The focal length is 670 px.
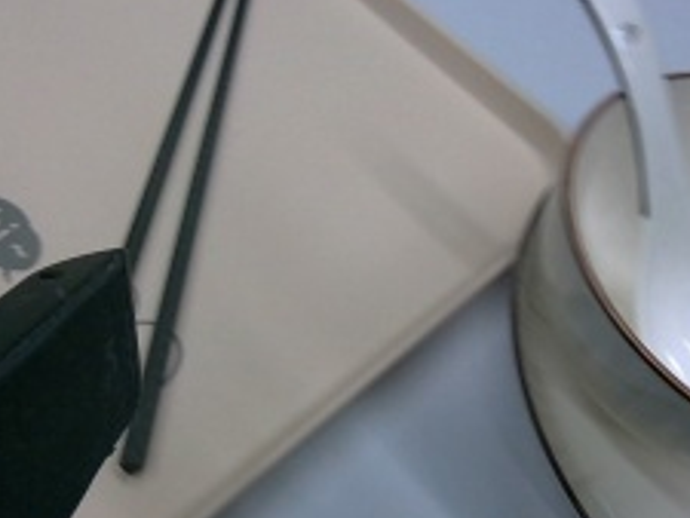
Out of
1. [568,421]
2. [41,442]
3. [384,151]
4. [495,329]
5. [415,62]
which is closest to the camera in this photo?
[41,442]

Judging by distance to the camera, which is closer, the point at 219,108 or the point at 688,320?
the point at 688,320

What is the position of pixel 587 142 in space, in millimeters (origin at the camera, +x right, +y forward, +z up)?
(65, 174, 31)

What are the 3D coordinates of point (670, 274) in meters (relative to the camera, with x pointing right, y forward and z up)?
(0.095, 0.190, -0.004)

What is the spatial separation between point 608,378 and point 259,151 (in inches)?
5.75

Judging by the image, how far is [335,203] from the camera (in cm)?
23.7

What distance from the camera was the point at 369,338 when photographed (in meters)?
0.213

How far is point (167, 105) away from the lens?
0.251 meters

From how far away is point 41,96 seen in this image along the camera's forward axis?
9.72 inches

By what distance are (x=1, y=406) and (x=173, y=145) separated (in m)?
0.187

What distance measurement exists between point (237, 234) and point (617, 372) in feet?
0.423

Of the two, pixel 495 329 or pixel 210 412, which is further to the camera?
pixel 495 329

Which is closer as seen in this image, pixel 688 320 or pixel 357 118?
pixel 688 320

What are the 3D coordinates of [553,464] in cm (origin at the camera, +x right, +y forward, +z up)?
(5.3, 16.9, -5.2)

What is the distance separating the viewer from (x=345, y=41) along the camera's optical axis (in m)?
0.278

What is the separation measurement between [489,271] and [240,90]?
119 mm

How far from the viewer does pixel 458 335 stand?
218 millimetres

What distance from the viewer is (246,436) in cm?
19.4

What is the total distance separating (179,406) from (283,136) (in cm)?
10.6

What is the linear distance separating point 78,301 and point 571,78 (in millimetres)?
260

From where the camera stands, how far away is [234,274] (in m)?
0.220

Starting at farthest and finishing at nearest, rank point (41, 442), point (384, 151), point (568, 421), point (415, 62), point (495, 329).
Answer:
point (415, 62) → point (384, 151) → point (495, 329) → point (568, 421) → point (41, 442)

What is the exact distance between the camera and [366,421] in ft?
0.661
